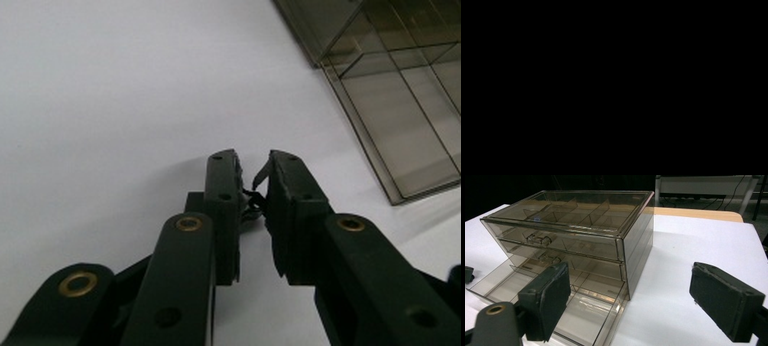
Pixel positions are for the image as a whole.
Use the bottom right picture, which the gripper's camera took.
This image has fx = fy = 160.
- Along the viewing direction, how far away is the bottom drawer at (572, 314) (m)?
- Approximately 0.209 metres.
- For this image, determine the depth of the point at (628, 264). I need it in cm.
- About 17.4 centimetres.
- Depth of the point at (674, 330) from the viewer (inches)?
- The camera is 7.0 inches from the point at (674, 330).
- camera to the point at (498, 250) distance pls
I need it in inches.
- The camera is 14.1 inches from the point at (498, 250).
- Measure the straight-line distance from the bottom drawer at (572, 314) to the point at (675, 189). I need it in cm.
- I get 166.8 centimetres.
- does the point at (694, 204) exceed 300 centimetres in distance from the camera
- no
